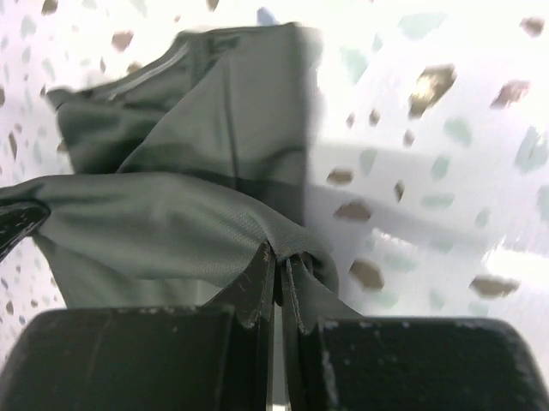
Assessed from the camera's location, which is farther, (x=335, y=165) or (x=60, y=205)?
(x=60, y=205)

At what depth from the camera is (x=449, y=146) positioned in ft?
0.51

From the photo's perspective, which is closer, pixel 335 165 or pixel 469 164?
pixel 469 164

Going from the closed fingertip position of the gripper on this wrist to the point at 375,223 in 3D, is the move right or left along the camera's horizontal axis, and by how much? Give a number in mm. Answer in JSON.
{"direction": "right", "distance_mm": 52}

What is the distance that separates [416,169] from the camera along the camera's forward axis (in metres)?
0.17

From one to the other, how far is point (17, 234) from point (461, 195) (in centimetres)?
25.5

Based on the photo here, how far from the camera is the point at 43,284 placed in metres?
0.37

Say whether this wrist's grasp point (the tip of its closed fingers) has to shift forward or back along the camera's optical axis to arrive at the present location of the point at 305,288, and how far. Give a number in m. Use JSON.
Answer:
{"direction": "back", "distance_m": 0.057}

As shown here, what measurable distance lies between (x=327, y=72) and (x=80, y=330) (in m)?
0.17

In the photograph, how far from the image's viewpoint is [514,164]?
0.482 feet

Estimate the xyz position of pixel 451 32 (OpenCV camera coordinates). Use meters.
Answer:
(0.073, -0.077, 0.143)

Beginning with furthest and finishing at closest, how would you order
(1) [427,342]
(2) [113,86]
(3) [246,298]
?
(2) [113,86]
(3) [246,298]
(1) [427,342]

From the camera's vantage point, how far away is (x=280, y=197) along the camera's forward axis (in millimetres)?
190

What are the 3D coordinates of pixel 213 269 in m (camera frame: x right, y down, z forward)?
(-0.034, 0.030, 0.170)

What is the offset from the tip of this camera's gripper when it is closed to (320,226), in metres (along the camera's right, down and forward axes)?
(0.024, -0.009, 0.048)

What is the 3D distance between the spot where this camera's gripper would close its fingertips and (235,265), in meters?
0.03

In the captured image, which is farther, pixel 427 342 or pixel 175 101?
pixel 175 101

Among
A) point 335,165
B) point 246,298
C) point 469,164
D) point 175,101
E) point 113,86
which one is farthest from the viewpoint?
point 113,86

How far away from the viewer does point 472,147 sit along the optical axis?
15.2 centimetres

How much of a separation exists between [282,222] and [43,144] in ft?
0.89

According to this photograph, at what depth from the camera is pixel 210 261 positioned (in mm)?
171

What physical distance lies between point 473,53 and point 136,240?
0.626 feet

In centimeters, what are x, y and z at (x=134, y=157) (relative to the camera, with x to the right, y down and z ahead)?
(-9.7, -3.5, 22.1)

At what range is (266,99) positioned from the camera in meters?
0.18

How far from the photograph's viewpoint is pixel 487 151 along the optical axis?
15.0 cm

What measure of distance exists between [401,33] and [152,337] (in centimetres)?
16.6

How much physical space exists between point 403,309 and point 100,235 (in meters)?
0.18
